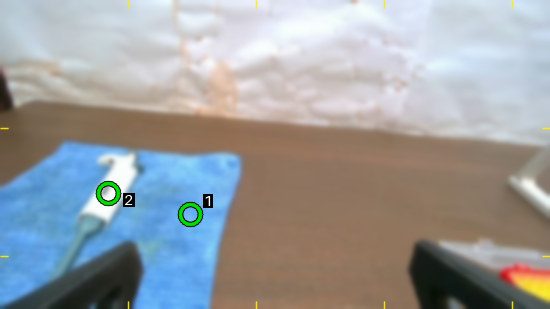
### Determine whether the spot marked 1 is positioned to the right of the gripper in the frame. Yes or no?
No

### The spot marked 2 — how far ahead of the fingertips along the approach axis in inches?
The spot marked 2: 7.6 inches.

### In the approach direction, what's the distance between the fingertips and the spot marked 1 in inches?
Something like 7.7 inches.

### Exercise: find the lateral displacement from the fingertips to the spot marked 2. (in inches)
It comes to 8.1 inches to the left.

